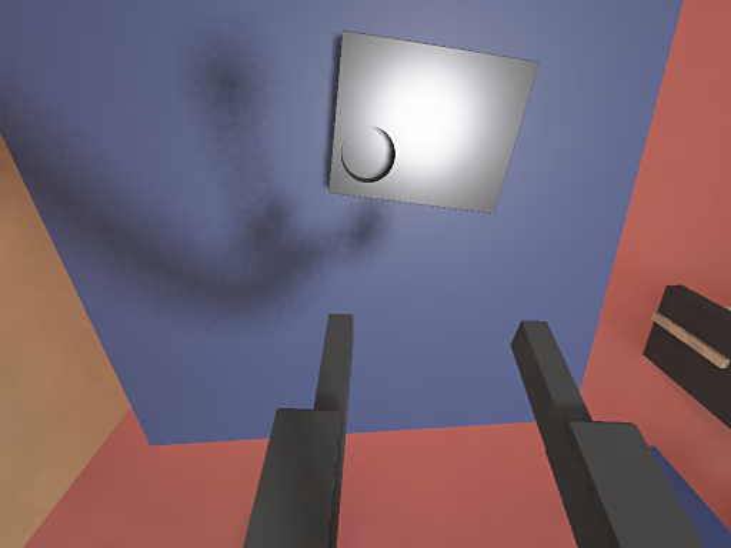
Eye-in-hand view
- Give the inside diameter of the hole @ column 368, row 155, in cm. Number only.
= 5
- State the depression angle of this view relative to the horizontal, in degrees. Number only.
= 65
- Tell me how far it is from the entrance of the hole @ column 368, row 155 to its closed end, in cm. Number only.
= 3
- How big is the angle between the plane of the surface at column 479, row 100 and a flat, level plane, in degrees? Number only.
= 0
